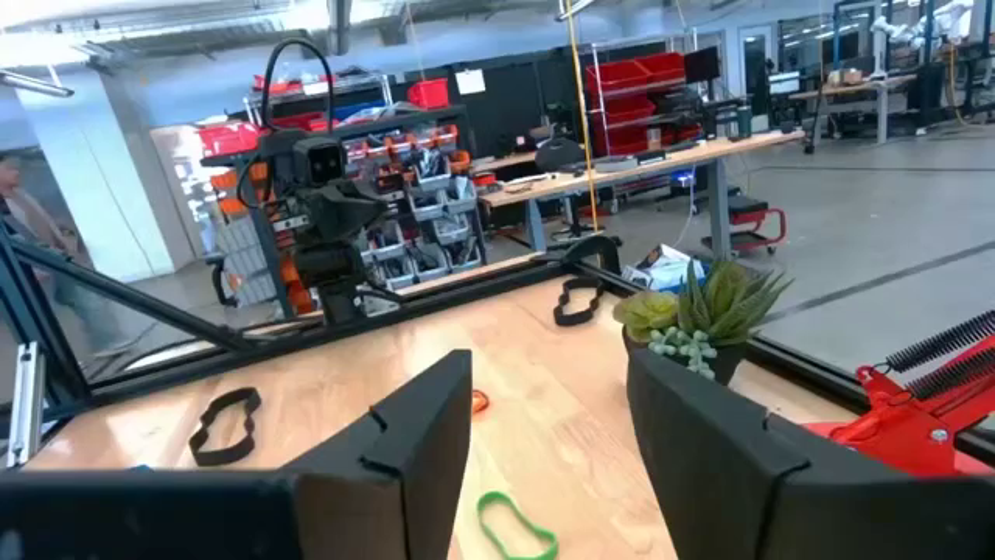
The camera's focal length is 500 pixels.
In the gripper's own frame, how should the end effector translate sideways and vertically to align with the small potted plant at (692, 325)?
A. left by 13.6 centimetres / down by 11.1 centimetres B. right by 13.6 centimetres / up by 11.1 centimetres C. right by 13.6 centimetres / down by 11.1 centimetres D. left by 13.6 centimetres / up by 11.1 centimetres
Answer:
C
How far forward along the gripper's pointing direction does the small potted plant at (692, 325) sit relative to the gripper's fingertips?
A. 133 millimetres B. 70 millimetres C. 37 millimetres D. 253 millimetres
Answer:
D
